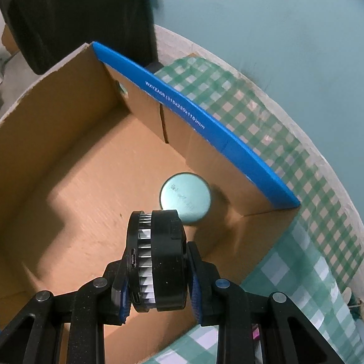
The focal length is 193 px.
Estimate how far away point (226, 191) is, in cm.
18.2
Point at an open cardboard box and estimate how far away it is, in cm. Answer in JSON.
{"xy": [50, 102], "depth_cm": 15.6}
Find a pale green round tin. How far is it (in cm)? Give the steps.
Pixel: (185, 196)
Edge pixels: (165, 181), (208, 211)
Apparent size = sqrt((208 - 165)**2 + (211 - 181)**2) = 52 px
Actual size ~ 4.2 cm
Depth = focal length * actual size / apparent size = 193 * 4.2 / 52 = 15.6 cm
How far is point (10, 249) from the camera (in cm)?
22.0
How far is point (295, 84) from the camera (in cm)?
39.5
